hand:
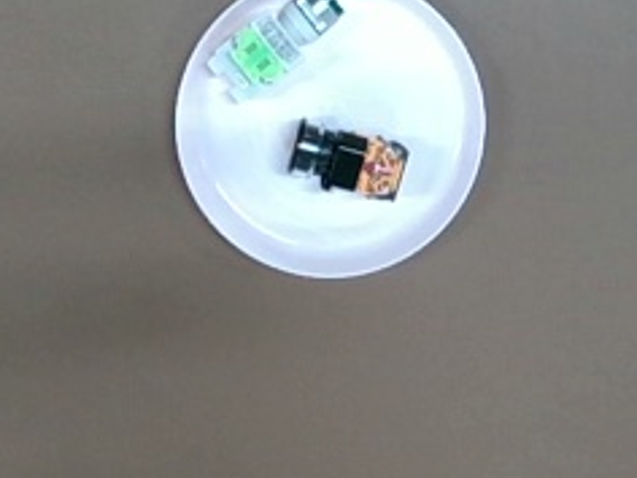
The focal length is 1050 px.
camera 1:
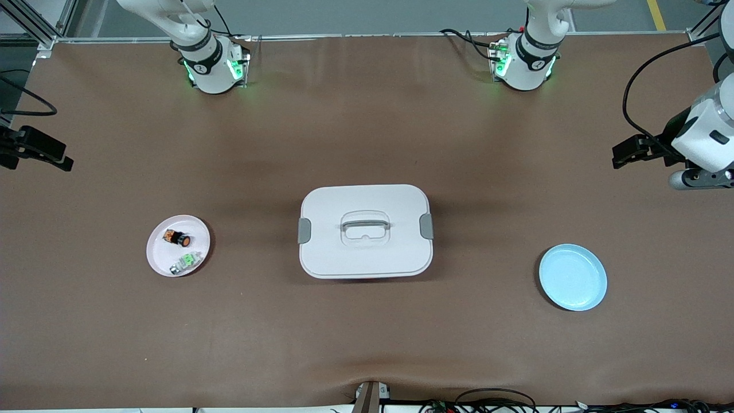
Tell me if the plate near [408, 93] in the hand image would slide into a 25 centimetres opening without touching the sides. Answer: yep
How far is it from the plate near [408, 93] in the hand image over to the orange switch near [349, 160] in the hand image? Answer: Estimated: 5.7 centimetres.
